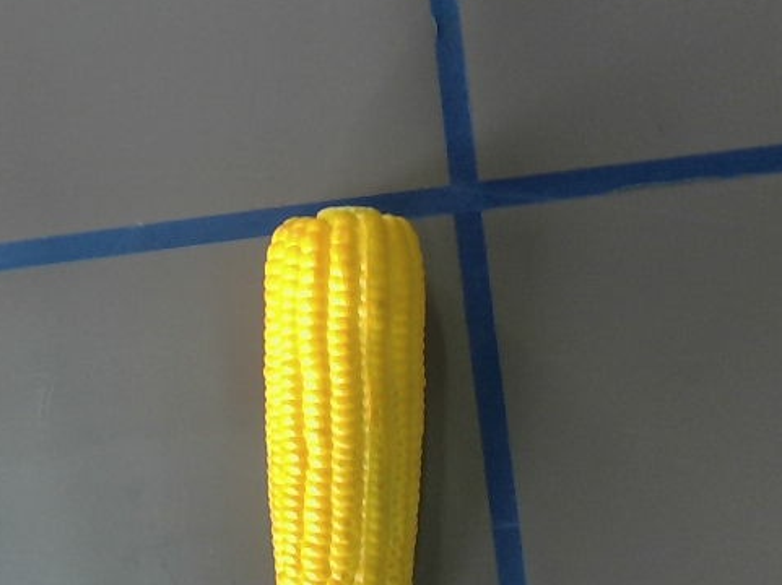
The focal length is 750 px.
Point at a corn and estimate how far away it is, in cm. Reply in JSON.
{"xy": [345, 304], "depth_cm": 22.6}
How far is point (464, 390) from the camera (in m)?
0.267
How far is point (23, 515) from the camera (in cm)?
27.3
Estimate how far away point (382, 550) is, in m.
0.230
